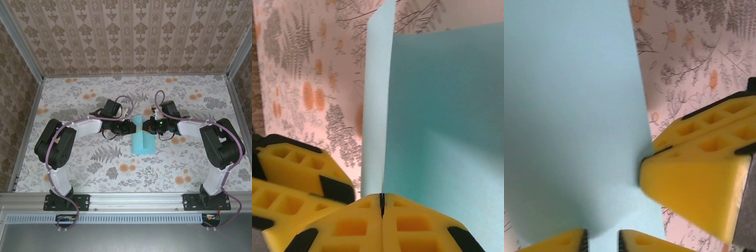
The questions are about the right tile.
1. how far from the paper @ (552, 95) are the gripper tips right now
In m, please.
0.057 m
